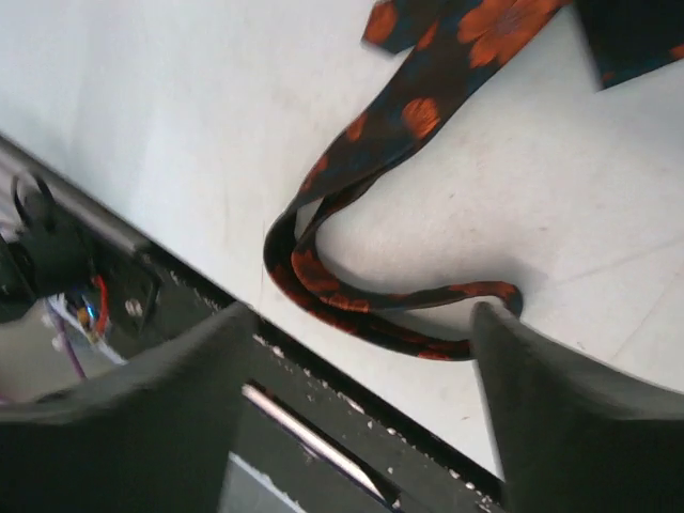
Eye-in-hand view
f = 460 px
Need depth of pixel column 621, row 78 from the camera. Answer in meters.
Roughly 0.241 meters from the viewpoint.
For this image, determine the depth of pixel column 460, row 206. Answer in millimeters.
297 millimeters from the camera.
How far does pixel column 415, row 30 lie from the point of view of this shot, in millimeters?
It's roughly 285 millimeters from the lens.
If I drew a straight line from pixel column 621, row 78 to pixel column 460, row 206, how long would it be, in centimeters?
I'd say 11.3 centimeters.
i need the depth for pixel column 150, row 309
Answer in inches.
17.2 inches, roughly.
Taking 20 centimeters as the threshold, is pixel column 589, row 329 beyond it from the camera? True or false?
true
